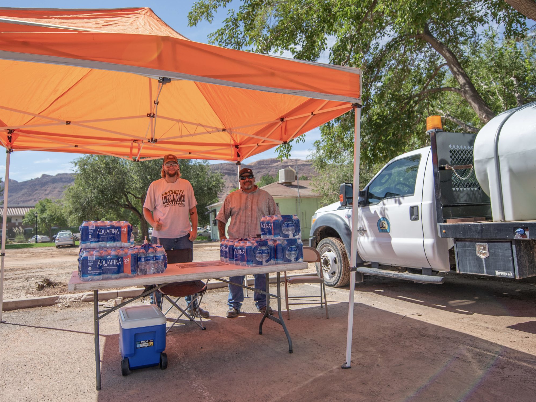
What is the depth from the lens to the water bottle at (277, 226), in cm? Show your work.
Edges: (276, 215), (277, 238)
True size parallel to the image plane ~ 23.9 cm
Size in the image = sqrt((277 - 276)**2 + (238 - 215)**2) = 23 px
Focal length ~ 400 px
Depth = focal length * true size / size in the image = 400 * 23.9 / 23 = 415.7 cm
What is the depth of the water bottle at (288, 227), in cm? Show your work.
Edges: (289, 214), (289, 238)
True size parallel to the image plane ~ 23.6 cm
Size in the image = 238 - 214 = 24 px
Depth = focal length * true size / size in the image = 400 * 23.6 / 24 = 393.3 cm
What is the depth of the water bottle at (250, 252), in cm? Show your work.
Edges: (249, 238), (250, 266)
True size parallel to the image plane ~ 26.9 cm
Size in the image = sqrt((250 - 249)**2 + (266 - 238)**2) = 28 px
Depth = focal length * true size / size in the image = 400 * 26.9 / 28 = 384.3 cm
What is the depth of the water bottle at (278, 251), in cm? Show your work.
Edges: (277, 239), (279, 263)
True size parallel to the image plane ~ 24.7 cm
Size in the image = sqrt((279 - 277)**2 + (263 - 239)**2) = 24 px
Depth = focal length * true size / size in the image = 400 * 24.7 / 24 = 411.7 cm
